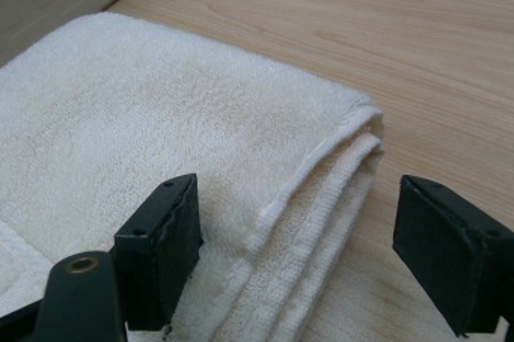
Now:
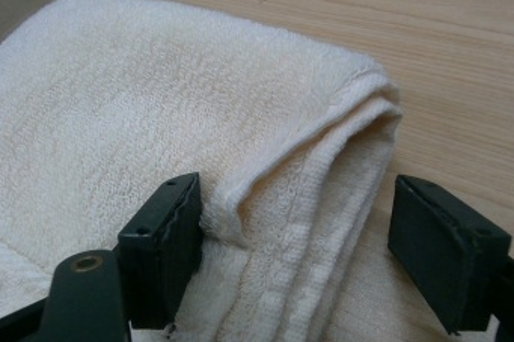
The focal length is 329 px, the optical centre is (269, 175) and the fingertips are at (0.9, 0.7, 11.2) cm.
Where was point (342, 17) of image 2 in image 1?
[337, 51]
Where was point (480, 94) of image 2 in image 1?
[447, 136]
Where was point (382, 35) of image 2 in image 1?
[368, 74]
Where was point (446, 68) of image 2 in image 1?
[421, 110]
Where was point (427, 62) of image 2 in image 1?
[405, 103]
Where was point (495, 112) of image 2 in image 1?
[458, 153]
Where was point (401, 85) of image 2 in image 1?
[384, 120]
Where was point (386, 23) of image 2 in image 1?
[373, 63]
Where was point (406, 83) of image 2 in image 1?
[386, 120]
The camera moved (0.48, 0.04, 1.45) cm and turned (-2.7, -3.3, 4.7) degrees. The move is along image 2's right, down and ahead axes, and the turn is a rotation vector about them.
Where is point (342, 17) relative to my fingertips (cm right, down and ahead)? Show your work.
In image 1: (337, 51)
Lens distortion: small, but the parallax is too slight for a reliable depth
Depth ≈ 17.2 cm
Right of the camera ≈ 3.9 cm
Down from the camera ≈ -8.4 cm
Offset = (right, down, depth) − fingertips = (3.9, -8.4, 17.2) − (0.9, 0.7, 11.2) = (3.0, -9.1, 6.0) cm
Between the fingers? no
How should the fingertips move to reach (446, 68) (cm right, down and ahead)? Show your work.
In image 1: (421, 110)
Lens distortion: small, but the parallax is too slight for a reliable depth
Depth ≈ 14.1 cm
Right of the camera ≈ 7.7 cm
Down from the camera ≈ -4.7 cm
Offset = (right, down, depth) − fingertips = (7.7, -4.7, 14.1) − (0.9, 0.7, 11.2) = (6.8, -5.4, 2.9) cm
Between the fingers? no
